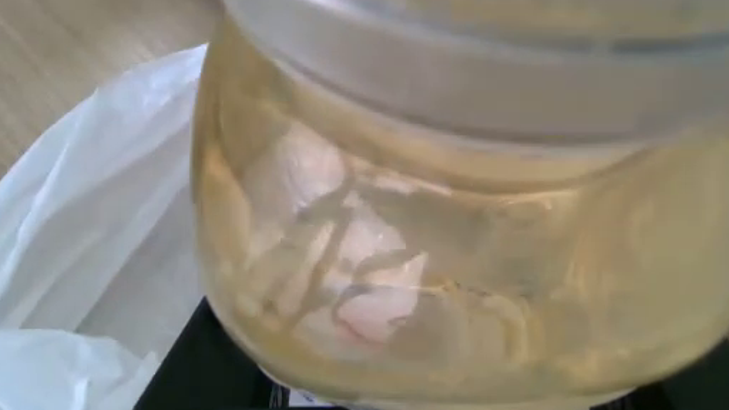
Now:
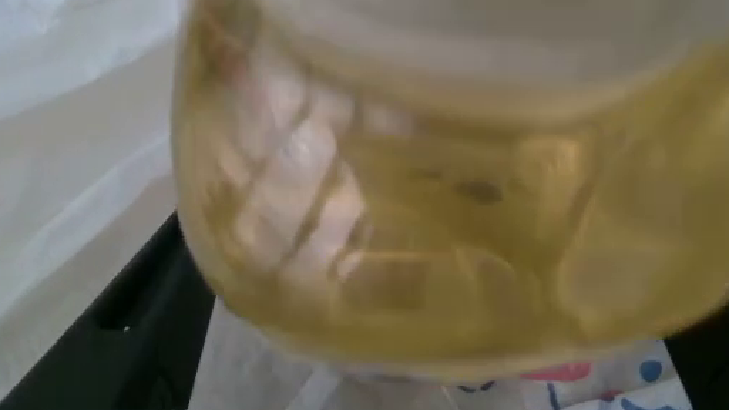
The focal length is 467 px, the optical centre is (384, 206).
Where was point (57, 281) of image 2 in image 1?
[133, 255]
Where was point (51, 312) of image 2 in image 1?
[132, 272]
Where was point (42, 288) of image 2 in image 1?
[126, 259]
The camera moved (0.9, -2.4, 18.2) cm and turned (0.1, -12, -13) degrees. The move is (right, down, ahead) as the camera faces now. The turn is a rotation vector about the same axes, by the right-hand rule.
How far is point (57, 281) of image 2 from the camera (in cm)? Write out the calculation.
In image 1: (133, 255)
Lens distortion: small
With the camera's turn undone = (133, 255) rotated by (-0.1, 12, 13) degrees = (243, 209)
Parallax in x = 243 - 57 = 186 px
Pixels from centre = 243 - 384 = -141 px
Depth = (focal length * move right - pixels from centre * move ahead) / parallax = (467 * 0.9 - (-141) * 18.2) / 186 = (420.3 - (-2566.2)) / 186 = 2986.5 / 186 = 16.1 cm
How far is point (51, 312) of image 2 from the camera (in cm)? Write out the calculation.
In image 1: (132, 272)
Lens distortion: small
With the camera's turn undone = (132, 272) rotated by (-0.1, 12, 13) degrees = (239, 224)
Parallax in x = 239 - 51 = 188 px
Pixels from centre = 239 - 384 = -145 px
Depth = (focal length * move right - pixels from centre * move ahead) / parallax = (467 * 0.9 - (-145) * 18.2) / 188 = (420.3 - (-2639)) / 188 = 3059.3 / 188 = 16.3 cm
